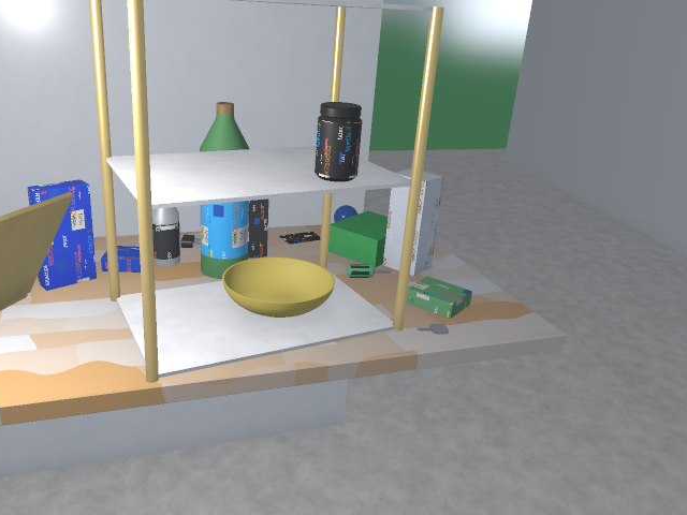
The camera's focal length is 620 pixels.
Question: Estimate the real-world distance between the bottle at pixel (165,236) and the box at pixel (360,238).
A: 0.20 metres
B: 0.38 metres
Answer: B

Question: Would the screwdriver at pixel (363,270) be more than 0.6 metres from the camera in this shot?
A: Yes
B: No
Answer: A

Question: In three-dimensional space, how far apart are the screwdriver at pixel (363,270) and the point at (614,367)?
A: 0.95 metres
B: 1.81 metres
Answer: B

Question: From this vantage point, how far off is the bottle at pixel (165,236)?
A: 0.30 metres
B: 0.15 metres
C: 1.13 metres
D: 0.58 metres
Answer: C

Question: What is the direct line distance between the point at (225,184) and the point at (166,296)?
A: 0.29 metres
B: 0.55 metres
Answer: A

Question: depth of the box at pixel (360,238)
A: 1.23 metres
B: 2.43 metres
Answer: A

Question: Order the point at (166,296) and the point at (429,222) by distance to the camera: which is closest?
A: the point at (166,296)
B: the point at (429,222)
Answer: A

